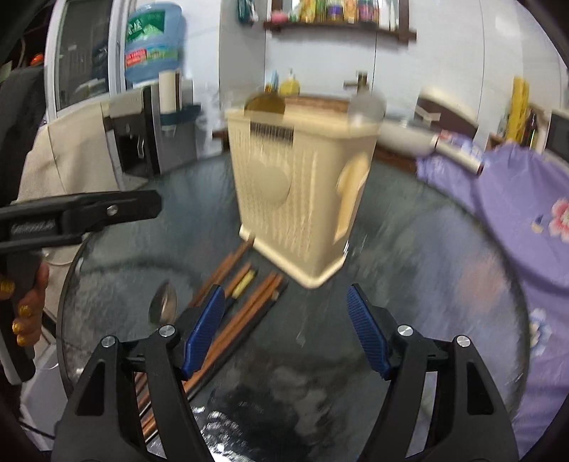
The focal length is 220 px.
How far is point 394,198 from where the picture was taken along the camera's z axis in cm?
39.4

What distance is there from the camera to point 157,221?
30.9 centimetres

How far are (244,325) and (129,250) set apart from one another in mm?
208

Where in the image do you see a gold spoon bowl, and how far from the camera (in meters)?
(265,103), 0.209 meters

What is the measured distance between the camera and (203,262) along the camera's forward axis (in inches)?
9.70

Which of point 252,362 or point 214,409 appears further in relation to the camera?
point 252,362

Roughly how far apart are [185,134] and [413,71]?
1141 millimetres

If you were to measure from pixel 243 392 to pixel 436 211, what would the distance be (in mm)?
443

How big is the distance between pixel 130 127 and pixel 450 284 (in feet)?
3.65

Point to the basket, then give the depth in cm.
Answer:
(302, 185), 16.6 cm

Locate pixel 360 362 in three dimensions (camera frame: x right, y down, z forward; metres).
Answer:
(0.065, 0.114, 0.154)

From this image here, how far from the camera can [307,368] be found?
6.02 inches

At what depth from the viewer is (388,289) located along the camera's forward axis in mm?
218

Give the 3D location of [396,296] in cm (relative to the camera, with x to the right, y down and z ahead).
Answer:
(12.3, 7.3, 21.0)

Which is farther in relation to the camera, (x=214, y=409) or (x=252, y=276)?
(x=252, y=276)

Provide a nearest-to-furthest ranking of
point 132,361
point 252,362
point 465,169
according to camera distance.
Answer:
1. point 132,361
2. point 252,362
3. point 465,169

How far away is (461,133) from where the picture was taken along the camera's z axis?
23.98 inches

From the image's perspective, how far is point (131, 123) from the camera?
669mm

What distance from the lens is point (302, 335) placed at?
0.585 ft

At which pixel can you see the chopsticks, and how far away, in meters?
(254, 307), 0.194 meters
